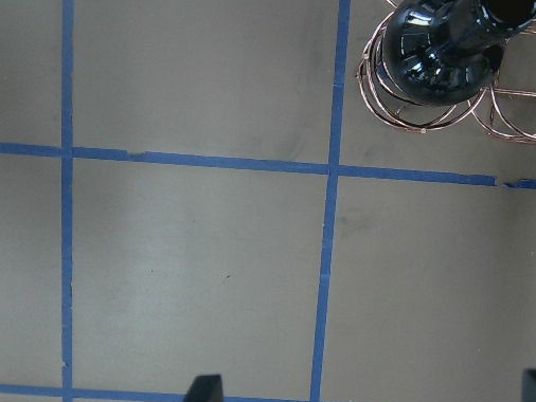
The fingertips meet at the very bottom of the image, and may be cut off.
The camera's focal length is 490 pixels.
Prompt: Is the bottle at (x=447, y=35) inside 10cm of the manipulator's finger tips? (yes/no)
Response: no

